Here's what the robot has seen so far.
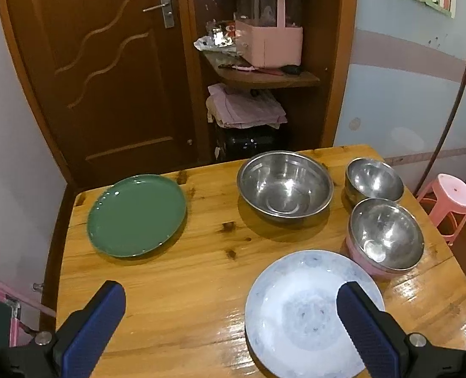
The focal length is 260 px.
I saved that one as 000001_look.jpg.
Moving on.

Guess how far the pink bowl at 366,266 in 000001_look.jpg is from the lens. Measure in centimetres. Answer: 28.7
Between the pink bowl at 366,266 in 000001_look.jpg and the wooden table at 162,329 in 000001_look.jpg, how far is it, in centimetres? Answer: 27.2
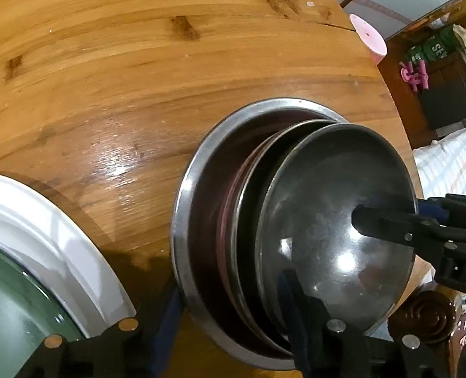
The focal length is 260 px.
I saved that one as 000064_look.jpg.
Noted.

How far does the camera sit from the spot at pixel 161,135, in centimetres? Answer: 16.0
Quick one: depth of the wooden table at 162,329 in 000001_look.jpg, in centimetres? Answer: 28.3
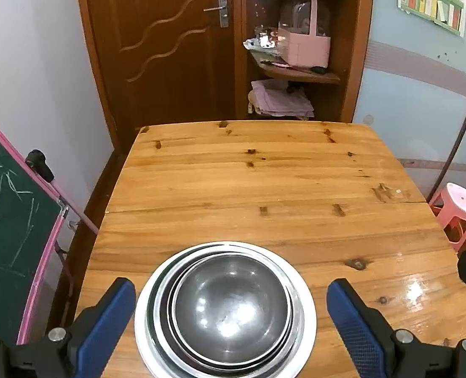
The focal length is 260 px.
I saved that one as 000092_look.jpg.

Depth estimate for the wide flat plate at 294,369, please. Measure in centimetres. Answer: 23.4
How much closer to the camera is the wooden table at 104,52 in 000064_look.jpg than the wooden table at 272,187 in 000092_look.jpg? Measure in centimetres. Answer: 33.4
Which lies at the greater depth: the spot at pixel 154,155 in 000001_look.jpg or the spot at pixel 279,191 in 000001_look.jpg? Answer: spot at pixel 154,155 in 000001_look.jpg
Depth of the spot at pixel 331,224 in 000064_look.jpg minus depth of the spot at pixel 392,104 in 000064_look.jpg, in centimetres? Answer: -12.9
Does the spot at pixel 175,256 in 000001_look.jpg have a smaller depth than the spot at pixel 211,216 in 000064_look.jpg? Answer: No
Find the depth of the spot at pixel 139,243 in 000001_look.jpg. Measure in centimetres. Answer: 37.3
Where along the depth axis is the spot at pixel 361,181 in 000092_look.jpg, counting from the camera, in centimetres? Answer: 50.0
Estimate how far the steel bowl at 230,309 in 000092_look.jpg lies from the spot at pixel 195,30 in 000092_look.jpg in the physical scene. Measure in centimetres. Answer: 143.4
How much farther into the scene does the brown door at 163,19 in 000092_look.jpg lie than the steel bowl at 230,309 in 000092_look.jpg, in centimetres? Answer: 94.2
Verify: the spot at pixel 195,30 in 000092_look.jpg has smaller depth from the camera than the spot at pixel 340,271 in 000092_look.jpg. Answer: No
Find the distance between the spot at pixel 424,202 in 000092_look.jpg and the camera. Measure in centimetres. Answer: 45.3
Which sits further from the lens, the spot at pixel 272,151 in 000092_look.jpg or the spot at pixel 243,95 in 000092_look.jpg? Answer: spot at pixel 243,95 in 000092_look.jpg
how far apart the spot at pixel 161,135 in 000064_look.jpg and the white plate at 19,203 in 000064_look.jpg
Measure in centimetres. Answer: 9.7
